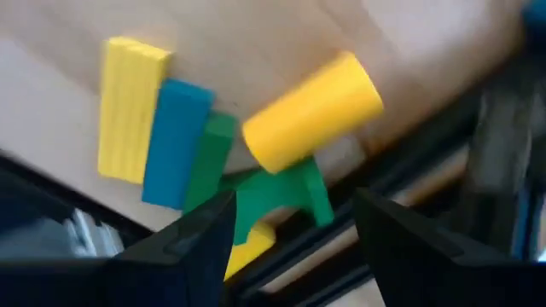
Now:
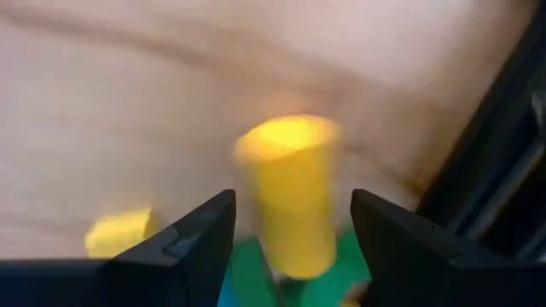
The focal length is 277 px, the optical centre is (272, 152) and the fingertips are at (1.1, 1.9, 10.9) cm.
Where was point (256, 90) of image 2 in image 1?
out of view
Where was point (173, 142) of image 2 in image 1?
out of view
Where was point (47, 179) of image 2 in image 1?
out of view
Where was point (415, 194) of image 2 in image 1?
[363, 153]
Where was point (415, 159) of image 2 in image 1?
[379, 125]
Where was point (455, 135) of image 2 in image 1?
[415, 114]
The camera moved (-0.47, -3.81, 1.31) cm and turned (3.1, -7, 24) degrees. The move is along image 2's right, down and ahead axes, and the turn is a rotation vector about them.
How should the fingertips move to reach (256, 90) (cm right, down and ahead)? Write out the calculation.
Match in image 1: out of view, so can't triangulate
Depth ≈ 10.4 cm
Right of the camera = (x - centre x) × depth / focal length = (256 - 272) × 10.4 / 277 = -0.6 cm
Down from the camera = (y - centre y) × depth / focal length = (90 - 152) × 10.4 / 277 = -2.3 cm
From the fingertips = (right, down, depth) - fingertips = (-0.6, -2.3, 10.4) - (1.1, 1.9, 10.9) = (-1.7, -4.2, -0.5) cm
Would closing now pinch that exact spot? no
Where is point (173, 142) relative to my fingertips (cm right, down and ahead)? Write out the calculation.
Match in image 1: out of view, so can't triangulate
Depth ≈ 10.9 cm
Right of the camera = (x - centre x) × depth / focal length = (173 - 272) × 10.9 / 277 = -3.9 cm
Down from the camera = (y - centre y) × depth / focal length = (142 - 152) × 10.9 / 277 = -0.4 cm
From the fingertips = (right, down, depth) - fingertips = (-3.9, -0.4, 10.9) - (1.1, 1.9, 10.9) = (-5.0, -2.3, 0.0) cm
Would closing now pinch that exact spot? no
